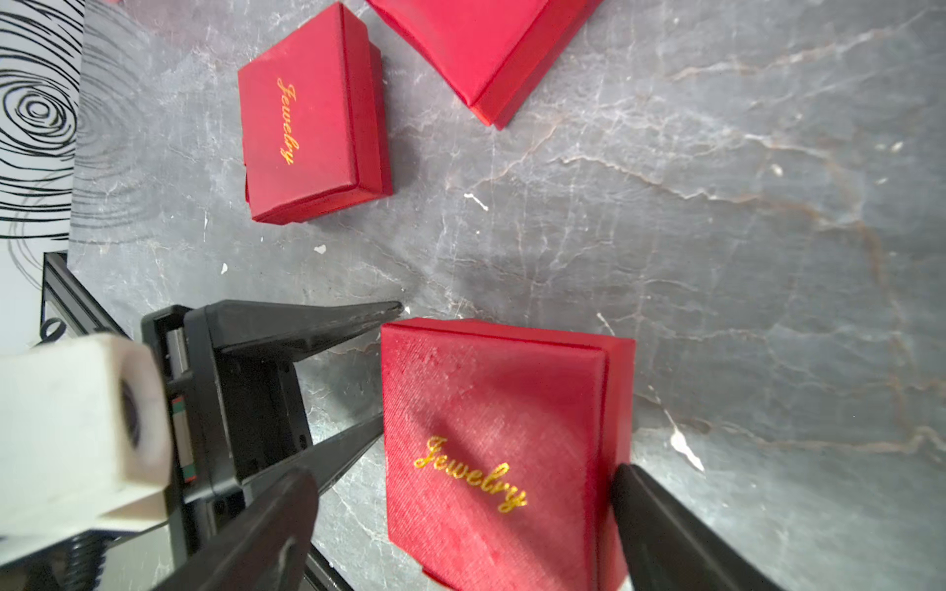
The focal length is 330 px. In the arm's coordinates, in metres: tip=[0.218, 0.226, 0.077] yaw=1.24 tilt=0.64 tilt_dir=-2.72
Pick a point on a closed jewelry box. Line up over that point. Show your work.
Closed jewelry box: at (491, 434)
Going straight down, the gripper lands at: (481, 465)
Error right in the image: about 0.004 m
Error up in the image: about 0.010 m
Image right, in the arm's axes = (cos(yaw), sin(yaw)) = (cos(1.24), sin(1.24)) = (0.325, 0.946)
Image up, in the arm's axes = (-sin(yaw), cos(yaw)) = (-0.946, 0.325)
Move = error right * image right + error up * image up = 0.004 * (0.325, 0.946) + 0.010 * (-0.946, 0.325) = (-0.008, 0.007) m
Target = tip + move = (0.218, 0.226) + (-0.008, 0.007) = (0.210, 0.233) m
Distance to move = sqrt((-0.008)^2 + 0.007^2) = 0.011 m
Lined up before moving (within 0.02 m)? 0.011 < 0.02, so yes
